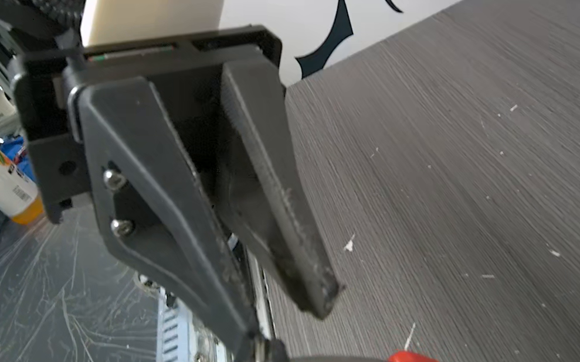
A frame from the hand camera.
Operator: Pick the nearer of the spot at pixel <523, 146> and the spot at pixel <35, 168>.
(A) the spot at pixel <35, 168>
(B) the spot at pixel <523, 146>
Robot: A
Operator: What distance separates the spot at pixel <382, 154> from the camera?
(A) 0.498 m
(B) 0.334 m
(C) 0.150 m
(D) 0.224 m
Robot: A
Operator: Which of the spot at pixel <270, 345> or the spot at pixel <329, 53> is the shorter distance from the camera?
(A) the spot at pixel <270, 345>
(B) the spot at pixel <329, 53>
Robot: A
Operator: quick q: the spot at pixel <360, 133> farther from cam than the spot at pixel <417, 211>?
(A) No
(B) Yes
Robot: B
